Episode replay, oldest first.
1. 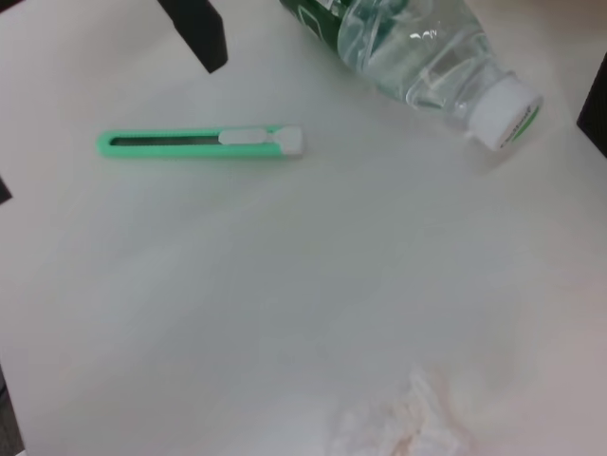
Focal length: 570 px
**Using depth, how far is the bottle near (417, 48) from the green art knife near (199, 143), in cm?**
13.1cm.

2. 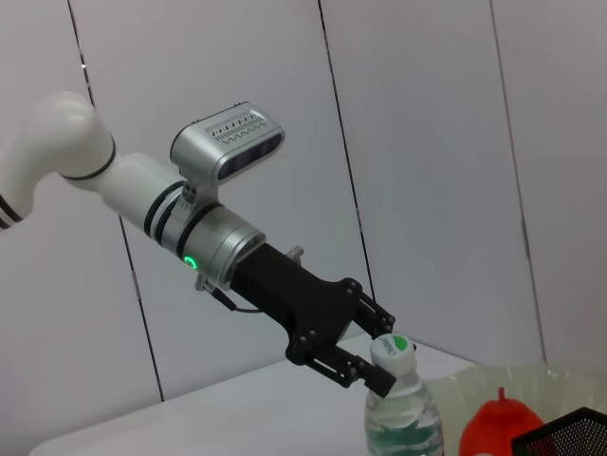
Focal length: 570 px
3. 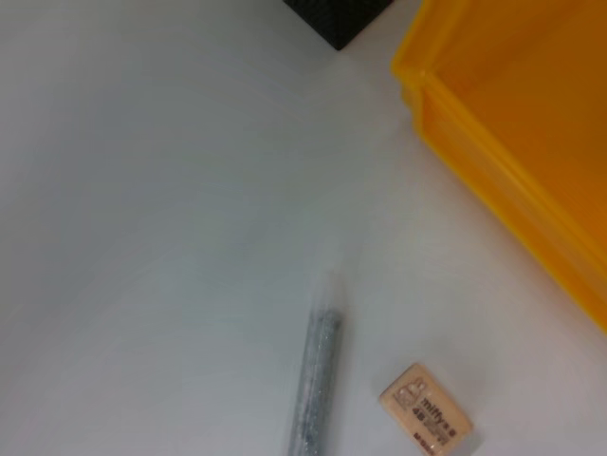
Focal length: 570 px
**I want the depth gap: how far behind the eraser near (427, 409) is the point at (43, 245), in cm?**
4.6cm.

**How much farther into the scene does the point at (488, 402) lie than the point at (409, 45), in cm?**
3.9cm.

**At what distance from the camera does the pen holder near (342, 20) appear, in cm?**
24.9cm.

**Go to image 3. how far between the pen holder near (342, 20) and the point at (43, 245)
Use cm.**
17.1cm.

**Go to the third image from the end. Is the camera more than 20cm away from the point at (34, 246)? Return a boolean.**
True

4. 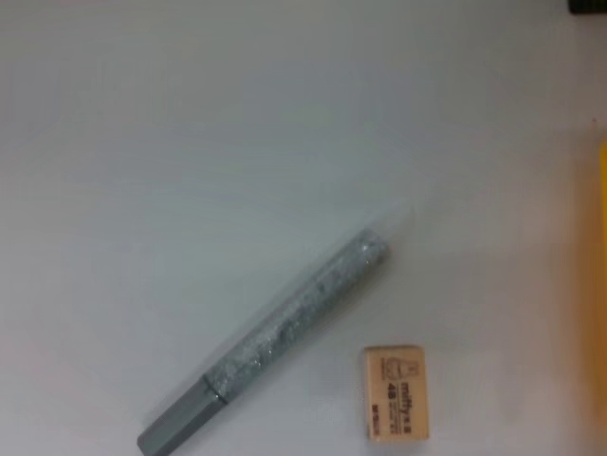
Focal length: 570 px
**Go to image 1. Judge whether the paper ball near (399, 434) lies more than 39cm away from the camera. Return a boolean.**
False

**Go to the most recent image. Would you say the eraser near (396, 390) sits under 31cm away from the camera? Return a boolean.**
True

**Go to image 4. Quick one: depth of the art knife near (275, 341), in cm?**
20.5cm.

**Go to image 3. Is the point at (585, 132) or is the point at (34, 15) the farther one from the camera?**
The point at (34, 15).

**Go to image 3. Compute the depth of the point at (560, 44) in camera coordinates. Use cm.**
25.2cm.

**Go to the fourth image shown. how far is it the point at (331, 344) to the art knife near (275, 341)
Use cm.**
2.3cm.

